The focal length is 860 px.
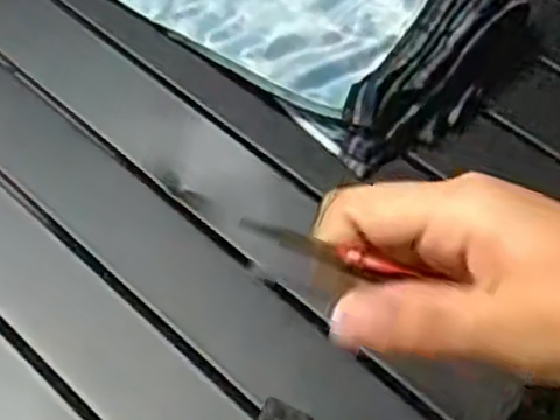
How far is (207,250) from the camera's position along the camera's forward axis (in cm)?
48.0

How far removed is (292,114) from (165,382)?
180 mm

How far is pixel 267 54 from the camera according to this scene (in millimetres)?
527

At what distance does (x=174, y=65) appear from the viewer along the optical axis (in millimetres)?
546

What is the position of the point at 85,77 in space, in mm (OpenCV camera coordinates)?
(-126, -86, 547)

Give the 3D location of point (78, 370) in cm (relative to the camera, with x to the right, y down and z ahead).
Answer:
(-10.5, 8.3, 44.5)

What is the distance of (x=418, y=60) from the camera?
0.499 m

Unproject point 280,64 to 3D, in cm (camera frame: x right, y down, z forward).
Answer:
(0.0, -8.9, 52.3)

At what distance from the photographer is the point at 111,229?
48.7 centimetres

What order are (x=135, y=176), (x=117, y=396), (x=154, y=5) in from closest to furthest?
(x=117, y=396), (x=135, y=176), (x=154, y=5)

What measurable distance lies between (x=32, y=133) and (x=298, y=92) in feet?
0.547

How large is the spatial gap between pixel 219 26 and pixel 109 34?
0.080m

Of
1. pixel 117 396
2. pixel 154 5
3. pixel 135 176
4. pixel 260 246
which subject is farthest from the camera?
pixel 154 5

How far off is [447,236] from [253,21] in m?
0.310

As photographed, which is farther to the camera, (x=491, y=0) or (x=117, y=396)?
(x=491, y=0)

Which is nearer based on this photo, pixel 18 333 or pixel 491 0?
pixel 18 333

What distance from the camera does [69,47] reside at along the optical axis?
556 mm

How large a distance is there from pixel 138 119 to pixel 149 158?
2.9 centimetres

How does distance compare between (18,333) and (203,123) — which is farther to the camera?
(203,123)

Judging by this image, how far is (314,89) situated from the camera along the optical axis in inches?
20.28

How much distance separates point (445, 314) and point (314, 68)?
0.305 m

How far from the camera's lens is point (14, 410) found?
43.3 centimetres

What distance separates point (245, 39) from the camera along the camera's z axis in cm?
53.0
